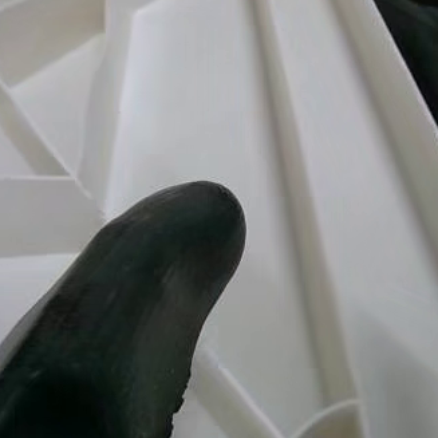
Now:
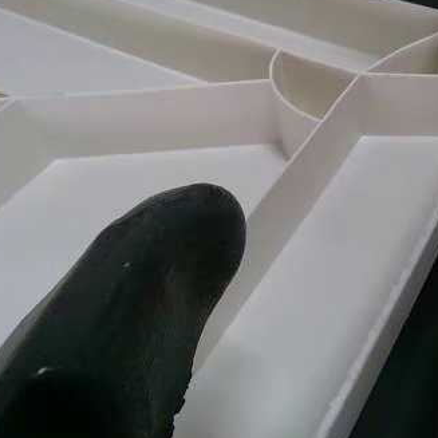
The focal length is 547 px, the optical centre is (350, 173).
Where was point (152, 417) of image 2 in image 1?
on the gripper
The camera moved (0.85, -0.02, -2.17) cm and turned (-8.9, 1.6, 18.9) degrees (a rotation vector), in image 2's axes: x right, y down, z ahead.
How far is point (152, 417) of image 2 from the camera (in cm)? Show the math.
Same point in image 1: it moves with the camera, so can't triangulate
Depth by eye ≈ 6.8 cm
